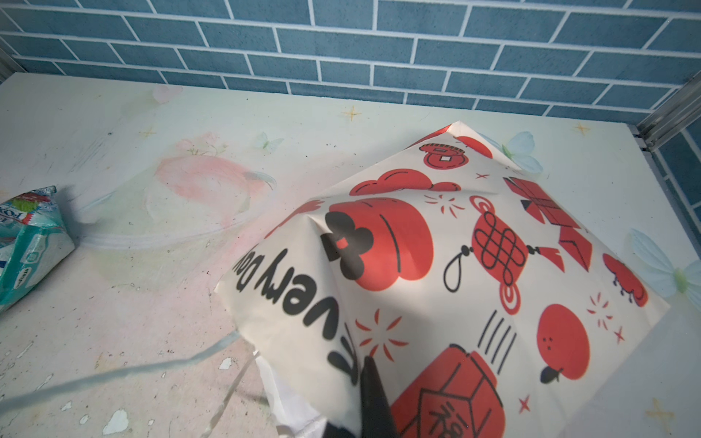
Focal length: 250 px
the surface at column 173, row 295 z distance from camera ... 0.275 m
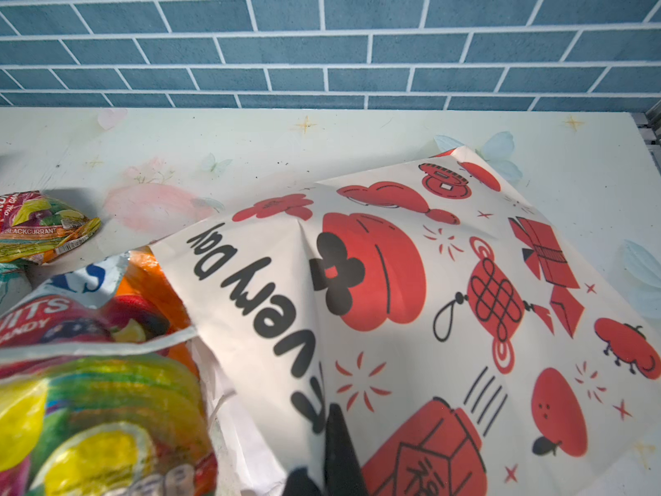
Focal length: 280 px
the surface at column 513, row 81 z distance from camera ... 0.410 m
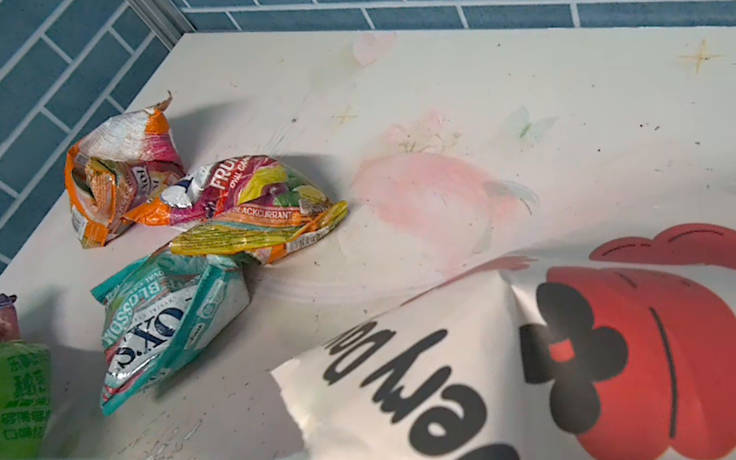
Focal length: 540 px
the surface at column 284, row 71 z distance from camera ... 0.656 m
